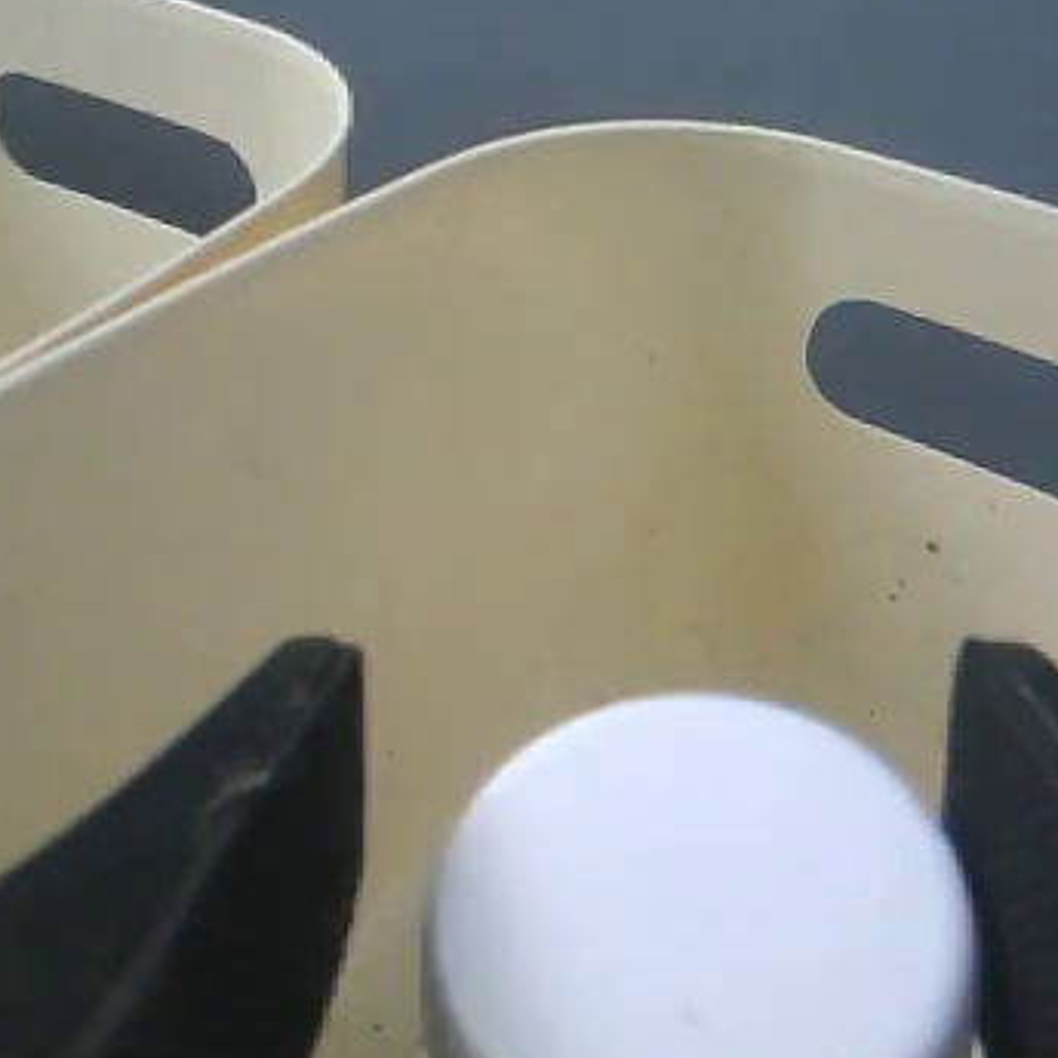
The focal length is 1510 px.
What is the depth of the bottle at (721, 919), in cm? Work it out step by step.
True span ≈ 3.7 cm
Opposite edges: (429, 919), (970, 919)
Apparent span = 970 - 429 = 541 px
Depth = focal length · true span / apparent span = 1510 · 3.7 / 541 = 10.3 cm
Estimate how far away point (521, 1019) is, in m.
0.099
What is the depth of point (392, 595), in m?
0.260
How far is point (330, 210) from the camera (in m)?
0.246
